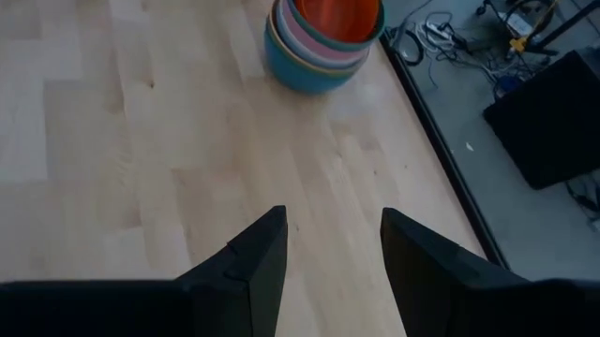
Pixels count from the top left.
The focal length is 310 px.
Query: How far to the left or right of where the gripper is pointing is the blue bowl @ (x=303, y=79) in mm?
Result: left 10mm
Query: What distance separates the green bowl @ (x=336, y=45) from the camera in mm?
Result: 421mm
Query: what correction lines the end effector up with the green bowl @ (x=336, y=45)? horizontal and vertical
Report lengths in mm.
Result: right 36mm / up 69mm
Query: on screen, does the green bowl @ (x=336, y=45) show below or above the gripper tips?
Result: above
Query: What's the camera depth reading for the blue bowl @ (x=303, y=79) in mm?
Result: 481mm
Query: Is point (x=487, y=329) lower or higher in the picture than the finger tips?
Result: lower
